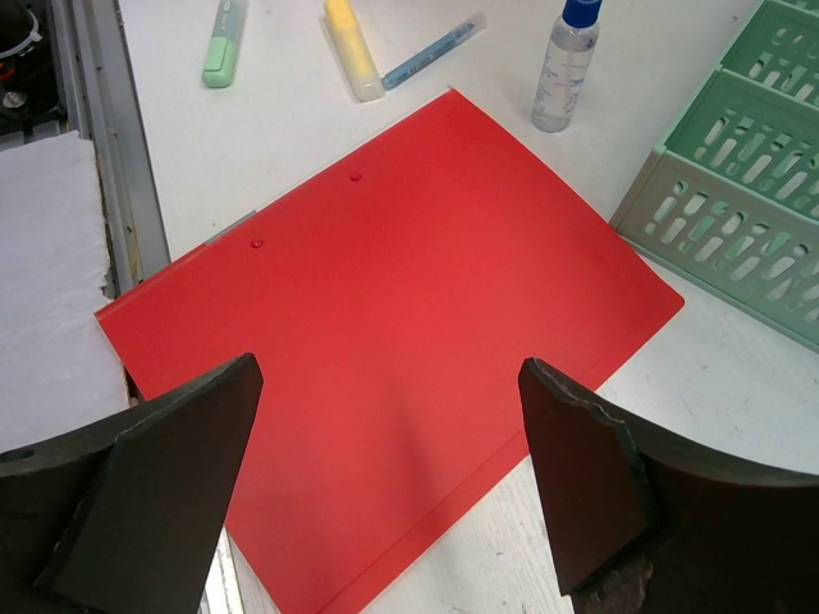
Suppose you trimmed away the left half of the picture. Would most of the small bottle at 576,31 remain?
Yes.
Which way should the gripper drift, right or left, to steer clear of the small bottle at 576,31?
Left.
